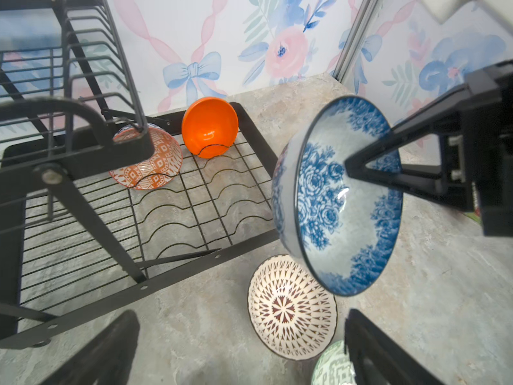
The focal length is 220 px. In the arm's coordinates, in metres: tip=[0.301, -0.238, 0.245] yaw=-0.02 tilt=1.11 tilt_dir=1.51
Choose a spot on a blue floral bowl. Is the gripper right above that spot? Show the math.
Blue floral bowl: pixel (339, 206)
Where the gripper would land: (224, 354)
Gap right in the image ≈ 0.091 m
Gap up in the image ≈ 0.091 m
Image right, in the arm's axes = (cos(yaw), sin(yaw)) = (cos(-0.02), sin(-0.02)) = (1.000, -0.020)
Image up, in the arm's axes = (-sin(yaw), cos(yaw)) = (0.020, 1.000)
Move = gap right × image right + gap up × image up = 0.091 × (1.000, -0.020) + 0.091 × (0.020, 1.000) = (0.093, 0.089) m
New position = tip + move = (0.301, -0.238) + (0.093, 0.089) = (0.394, -0.149) m
Length of the move = √(0.093² + 0.089²) = 0.129 m
Lined up (within 0.02 m)? 0.129 ≥ 0.02, so no
